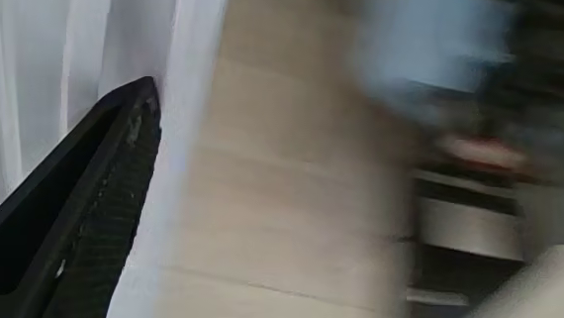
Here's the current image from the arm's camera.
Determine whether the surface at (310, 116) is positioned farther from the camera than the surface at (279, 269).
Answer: yes
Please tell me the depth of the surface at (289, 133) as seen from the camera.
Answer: 5.7 feet
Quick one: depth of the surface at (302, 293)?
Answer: 4.8 feet
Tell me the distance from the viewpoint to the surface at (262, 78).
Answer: 6.0 feet
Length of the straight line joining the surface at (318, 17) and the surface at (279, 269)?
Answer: 3.0 feet
